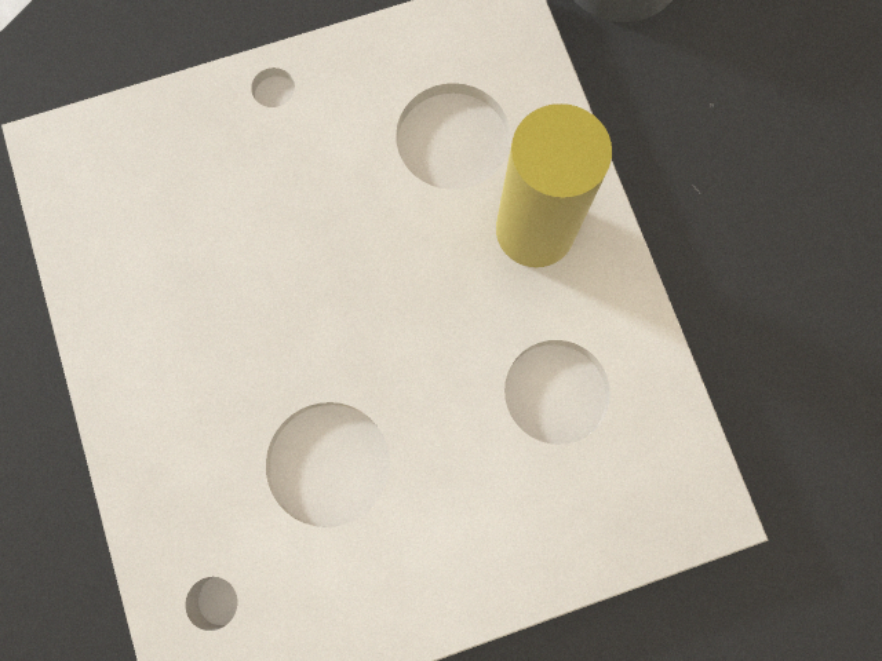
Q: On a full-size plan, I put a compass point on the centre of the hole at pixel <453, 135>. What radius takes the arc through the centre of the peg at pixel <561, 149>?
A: ~4.4 centimeters
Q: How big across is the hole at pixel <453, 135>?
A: ~4.0 centimeters
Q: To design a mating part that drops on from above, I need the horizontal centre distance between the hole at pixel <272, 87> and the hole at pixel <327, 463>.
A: ~13.2 centimeters
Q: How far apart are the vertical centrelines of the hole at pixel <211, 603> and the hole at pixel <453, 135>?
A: ~17.2 centimeters
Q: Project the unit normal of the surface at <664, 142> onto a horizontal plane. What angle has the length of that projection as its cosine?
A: ~90°
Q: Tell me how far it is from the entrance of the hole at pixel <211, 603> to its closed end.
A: ~1.5 centimeters
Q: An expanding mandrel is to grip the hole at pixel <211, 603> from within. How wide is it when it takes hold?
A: ~1.6 centimeters
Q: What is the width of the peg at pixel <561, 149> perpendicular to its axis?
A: ~2.7 centimeters
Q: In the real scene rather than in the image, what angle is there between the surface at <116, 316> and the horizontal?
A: ~0°
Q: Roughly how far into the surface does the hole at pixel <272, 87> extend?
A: ~0.6 centimeters
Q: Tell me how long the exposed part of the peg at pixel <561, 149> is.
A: ~6.4 centimeters
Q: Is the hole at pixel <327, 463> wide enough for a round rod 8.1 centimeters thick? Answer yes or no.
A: no
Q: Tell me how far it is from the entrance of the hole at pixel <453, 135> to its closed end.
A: ~0.7 centimeters
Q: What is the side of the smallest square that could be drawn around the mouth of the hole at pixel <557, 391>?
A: ~3.4 centimeters
